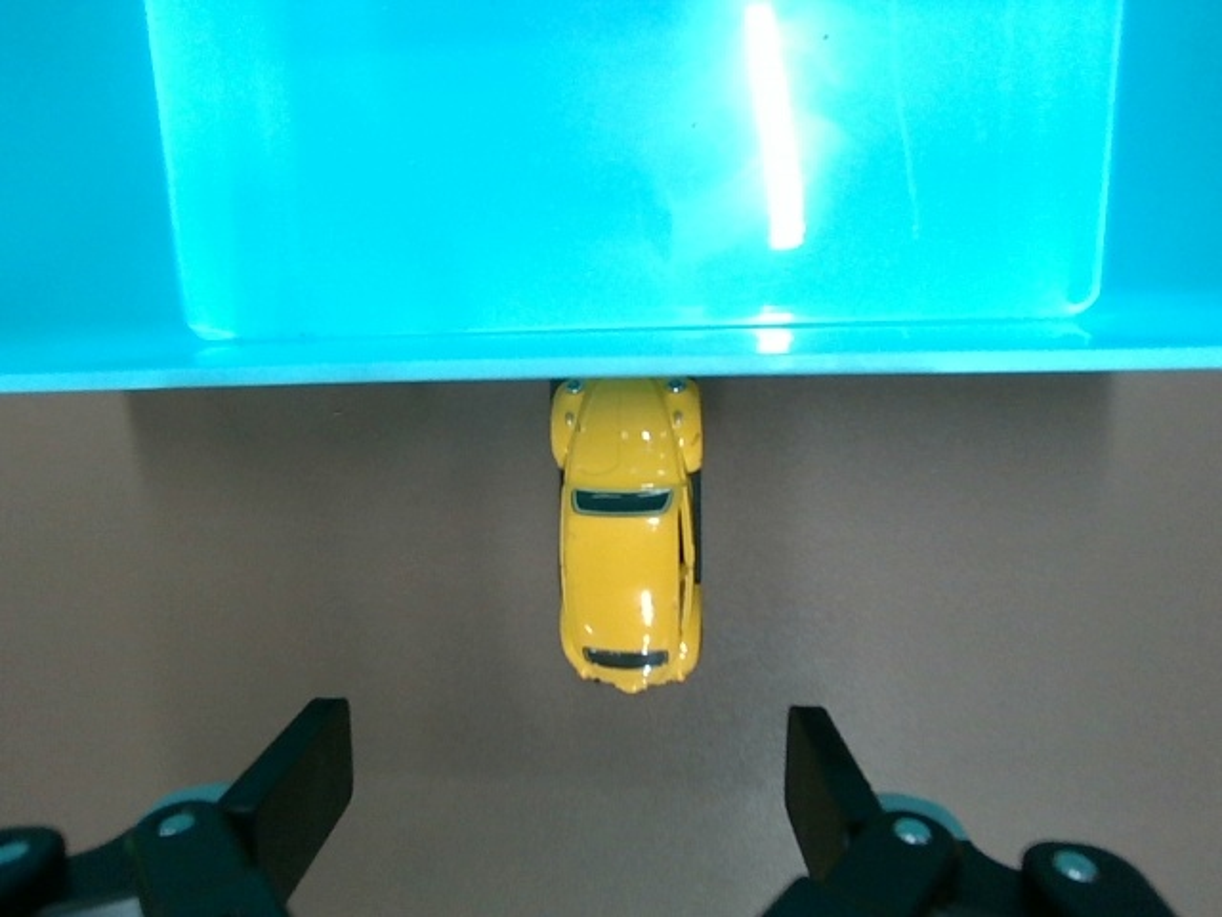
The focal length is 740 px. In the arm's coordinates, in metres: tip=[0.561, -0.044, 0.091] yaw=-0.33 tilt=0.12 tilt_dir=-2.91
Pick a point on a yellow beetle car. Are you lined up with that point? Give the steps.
Yellow beetle car: pixel (631, 554)
Spot straight below the gripper: (604, 638)
Error right in the picture: about 0.009 m
Error up in the picture: about 0.026 m
Picture right, in the arm's axes = (cos(yaw), sin(yaw)) = (cos(-0.33), sin(-0.33)) = (0.946, -0.324)
Picture up, in the arm's axes = (-sin(yaw), cos(yaw)) = (0.324, 0.946)
Move = error right * picture right + error up * picture up = 0.009 * (0.946, -0.324) + 0.026 * (0.324, 0.946) = (0.017, 0.022) m
New position = tip + move = (0.561, -0.044) + (0.017, 0.022) = (0.578, -0.022) m
Length of the move = sqrt(0.017^2 + 0.022^2) = 0.028 m
Lined up (within 0.02 m)? 0.028 >= 0.02, so no
